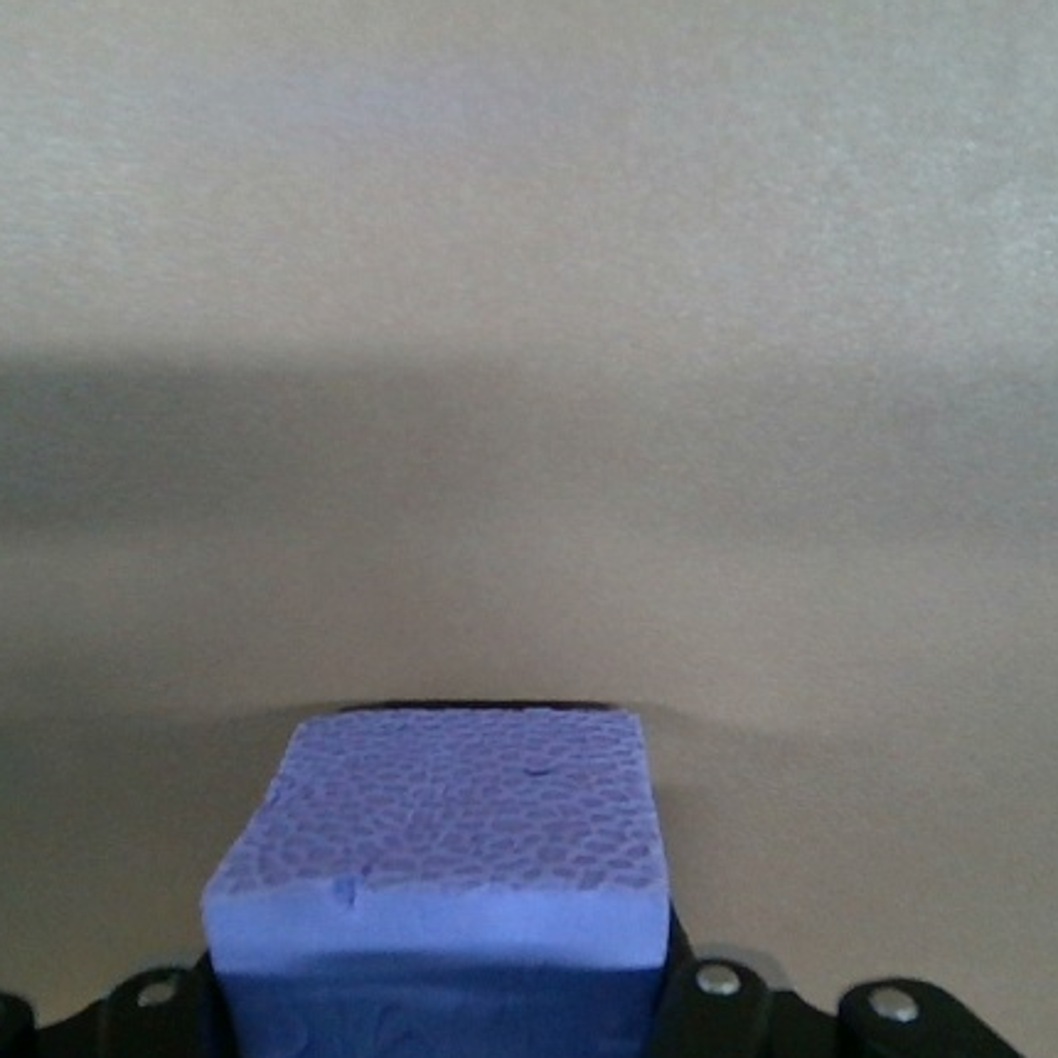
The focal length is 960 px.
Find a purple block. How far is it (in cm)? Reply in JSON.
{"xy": [436, 909], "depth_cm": 11.5}
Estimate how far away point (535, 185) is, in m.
0.155
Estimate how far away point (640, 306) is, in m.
0.159
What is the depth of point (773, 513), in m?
0.166
